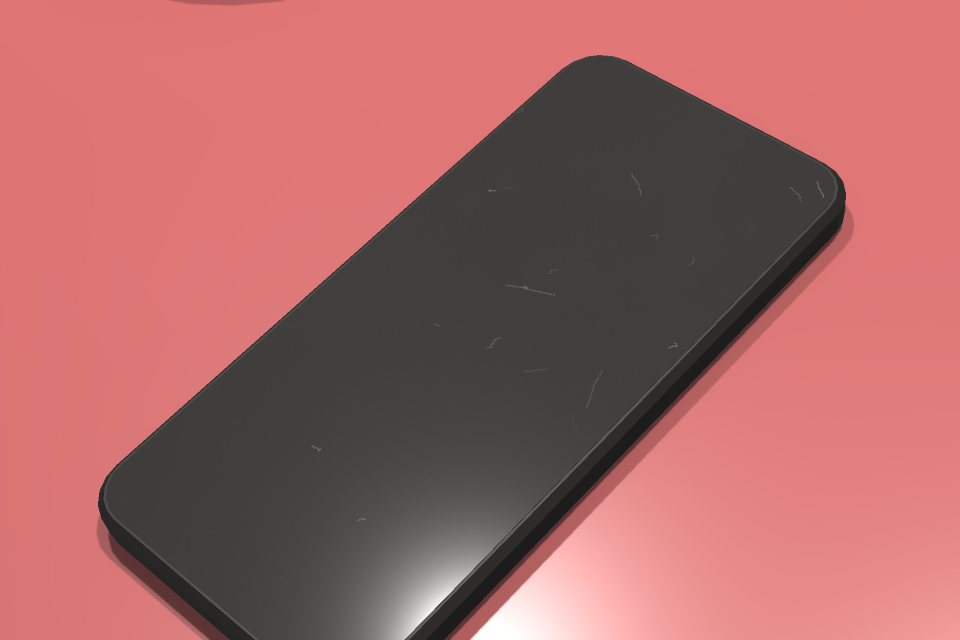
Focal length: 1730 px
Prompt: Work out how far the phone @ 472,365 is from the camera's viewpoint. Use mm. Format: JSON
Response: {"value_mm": 317}

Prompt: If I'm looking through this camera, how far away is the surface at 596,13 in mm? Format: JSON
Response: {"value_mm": 382}

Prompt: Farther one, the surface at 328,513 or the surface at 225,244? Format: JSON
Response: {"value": "surface at 225,244"}

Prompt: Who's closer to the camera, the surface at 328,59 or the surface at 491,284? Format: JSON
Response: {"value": "surface at 491,284"}

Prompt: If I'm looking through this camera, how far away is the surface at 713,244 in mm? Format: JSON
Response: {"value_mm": 327}

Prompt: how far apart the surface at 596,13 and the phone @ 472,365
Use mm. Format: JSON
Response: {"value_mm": 104}

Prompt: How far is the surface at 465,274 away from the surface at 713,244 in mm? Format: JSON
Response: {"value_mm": 47}

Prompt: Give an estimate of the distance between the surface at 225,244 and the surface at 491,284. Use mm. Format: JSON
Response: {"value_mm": 61}

